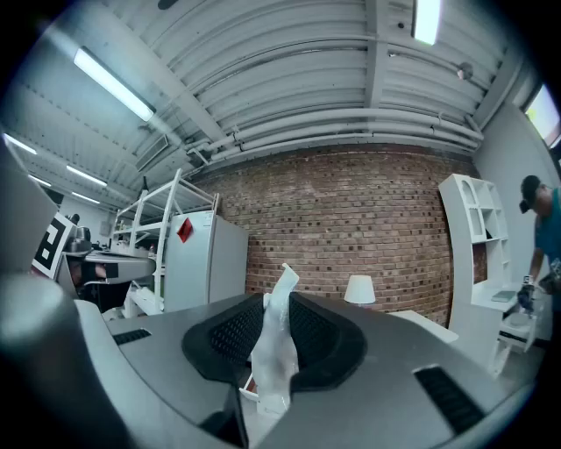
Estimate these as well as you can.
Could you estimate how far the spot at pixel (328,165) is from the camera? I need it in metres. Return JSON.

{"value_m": 1.31}

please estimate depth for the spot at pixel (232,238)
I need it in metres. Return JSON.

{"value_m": 1.04}

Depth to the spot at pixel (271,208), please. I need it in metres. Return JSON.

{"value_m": 1.37}

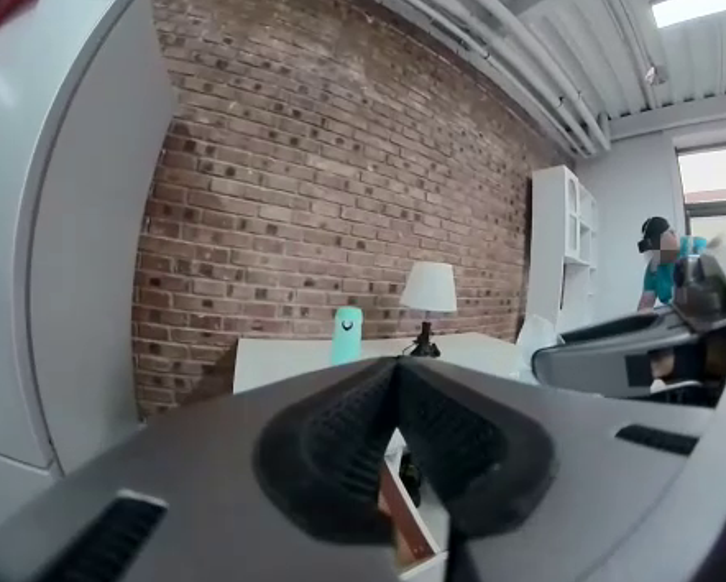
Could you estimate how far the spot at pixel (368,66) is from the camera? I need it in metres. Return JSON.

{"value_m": 0.85}

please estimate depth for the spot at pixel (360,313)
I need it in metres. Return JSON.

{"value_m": 0.55}

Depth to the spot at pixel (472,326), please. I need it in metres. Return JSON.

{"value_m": 1.39}

